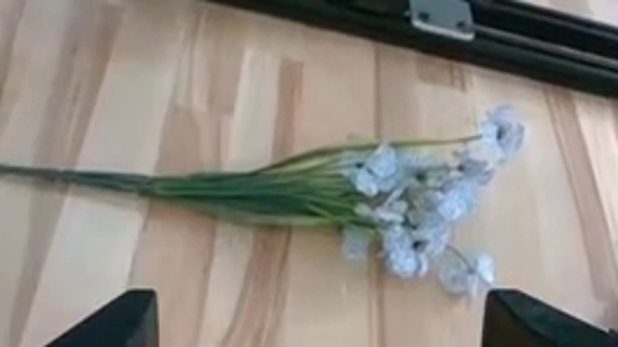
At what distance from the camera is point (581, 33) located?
654 mm

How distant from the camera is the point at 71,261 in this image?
1.304ft

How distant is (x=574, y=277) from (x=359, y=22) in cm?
24.3

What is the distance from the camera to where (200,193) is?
17.26 inches

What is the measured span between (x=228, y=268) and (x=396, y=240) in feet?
0.316

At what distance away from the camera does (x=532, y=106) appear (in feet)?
1.960

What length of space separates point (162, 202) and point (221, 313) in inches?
3.09

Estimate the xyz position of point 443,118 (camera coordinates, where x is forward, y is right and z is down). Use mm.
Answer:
(560, 97, -40)

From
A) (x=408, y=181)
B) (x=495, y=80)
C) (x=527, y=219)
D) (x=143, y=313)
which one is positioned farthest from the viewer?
(x=495, y=80)

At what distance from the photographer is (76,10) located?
1.731 feet

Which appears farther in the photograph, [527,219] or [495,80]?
[495,80]

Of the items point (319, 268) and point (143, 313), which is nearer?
point (143, 313)

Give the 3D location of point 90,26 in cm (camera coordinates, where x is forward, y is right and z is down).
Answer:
(52.1, -15.2, -10.1)

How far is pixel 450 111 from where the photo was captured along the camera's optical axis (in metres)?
0.566

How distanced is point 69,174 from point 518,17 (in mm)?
397

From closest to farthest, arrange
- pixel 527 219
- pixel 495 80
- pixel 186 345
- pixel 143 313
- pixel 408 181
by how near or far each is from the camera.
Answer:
1. pixel 143 313
2. pixel 186 345
3. pixel 408 181
4. pixel 527 219
5. pixel 495 80

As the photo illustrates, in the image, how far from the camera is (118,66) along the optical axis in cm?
50.2

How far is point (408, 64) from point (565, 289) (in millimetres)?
207

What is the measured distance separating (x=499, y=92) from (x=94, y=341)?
21.57 inches

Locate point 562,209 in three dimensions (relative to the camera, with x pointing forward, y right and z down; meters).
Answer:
(0.530, 0.173, 0.025)

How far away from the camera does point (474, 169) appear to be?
1.427ft

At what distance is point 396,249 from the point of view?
43.2 centimetres

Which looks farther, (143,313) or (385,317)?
(385,317)
